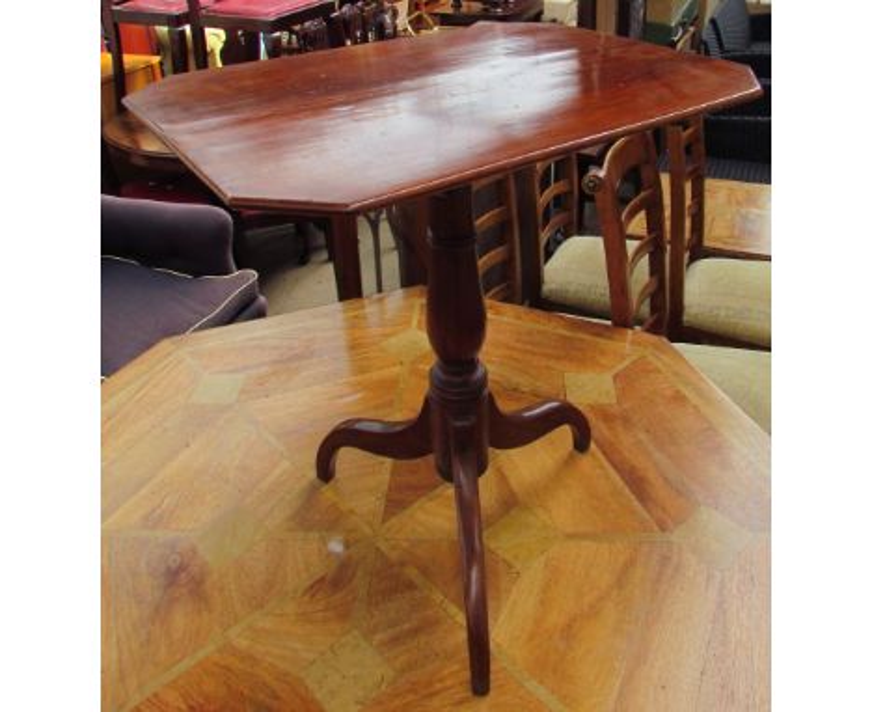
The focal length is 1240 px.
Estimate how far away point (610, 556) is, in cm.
159.7
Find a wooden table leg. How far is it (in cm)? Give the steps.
Location: (459, 407)
Endpoints: (451, 191), (477, 694)
Size in pixels = sqrt((477 - 451)**2 + (694 - 191)**2) = 504 px
Real size ~ 65.7 cm
Distance = focal length * real size / size in pixels = 1240 * 65.7 / 504 = 161.6 cm
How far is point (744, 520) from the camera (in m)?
1.631
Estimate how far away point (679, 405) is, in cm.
185.5
